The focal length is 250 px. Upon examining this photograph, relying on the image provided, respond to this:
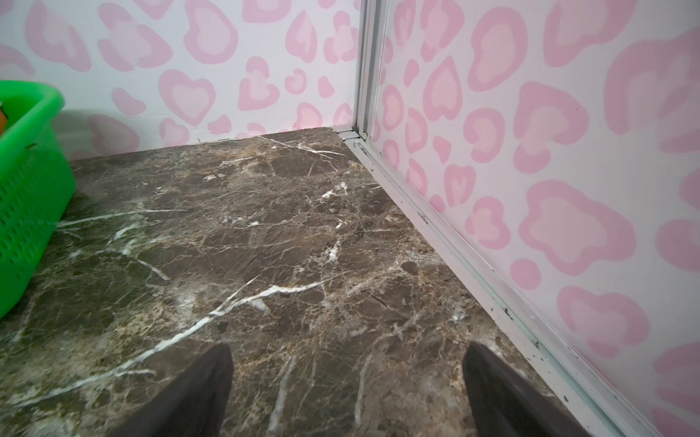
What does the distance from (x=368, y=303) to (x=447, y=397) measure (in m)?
0.082

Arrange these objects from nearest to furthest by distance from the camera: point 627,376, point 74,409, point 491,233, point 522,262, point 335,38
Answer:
1. point 74,409
2. point 627,376
3. point 522,262
4. point 491,233
5. point 335,38

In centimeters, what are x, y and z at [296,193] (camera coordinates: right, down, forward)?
(-6.5, -3.0, 31.5)

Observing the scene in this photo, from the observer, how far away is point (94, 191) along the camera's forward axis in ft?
0.961

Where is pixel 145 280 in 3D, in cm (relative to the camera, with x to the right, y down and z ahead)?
(-17.7, 5.1, 21.6)

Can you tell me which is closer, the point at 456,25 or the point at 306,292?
the point at 306,292

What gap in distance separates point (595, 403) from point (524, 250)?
137 millimetres

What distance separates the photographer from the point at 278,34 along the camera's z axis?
1.280ft

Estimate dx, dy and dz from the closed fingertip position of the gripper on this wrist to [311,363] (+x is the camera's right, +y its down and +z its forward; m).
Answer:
(-0.026, 0.048, 0.084)

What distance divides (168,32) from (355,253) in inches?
14.98

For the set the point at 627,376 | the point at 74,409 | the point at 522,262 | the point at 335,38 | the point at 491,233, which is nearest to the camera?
the point at 74,409

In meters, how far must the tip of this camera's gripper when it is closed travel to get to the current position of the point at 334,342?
0.104

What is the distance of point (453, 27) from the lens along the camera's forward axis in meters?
0.302

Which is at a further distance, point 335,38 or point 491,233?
point 335,38

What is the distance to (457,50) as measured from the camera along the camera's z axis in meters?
0.305

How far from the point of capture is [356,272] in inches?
9.37

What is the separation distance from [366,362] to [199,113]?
16.67 inches

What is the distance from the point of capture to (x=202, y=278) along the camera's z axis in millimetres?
221

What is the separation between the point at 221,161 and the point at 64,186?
0.525 ft

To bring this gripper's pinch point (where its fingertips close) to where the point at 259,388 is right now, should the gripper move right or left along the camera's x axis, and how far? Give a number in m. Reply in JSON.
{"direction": "left", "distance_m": 0.060}

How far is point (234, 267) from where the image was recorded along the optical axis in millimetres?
232

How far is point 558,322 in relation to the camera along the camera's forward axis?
24.6 centimetres

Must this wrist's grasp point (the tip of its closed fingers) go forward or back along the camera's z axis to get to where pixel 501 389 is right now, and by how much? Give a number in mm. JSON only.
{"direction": "back", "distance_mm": 23}

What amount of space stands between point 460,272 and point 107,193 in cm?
41.2

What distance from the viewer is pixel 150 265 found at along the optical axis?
22.7cm

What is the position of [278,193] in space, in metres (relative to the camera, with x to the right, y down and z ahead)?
(-0.087, -0.031, 0.314)
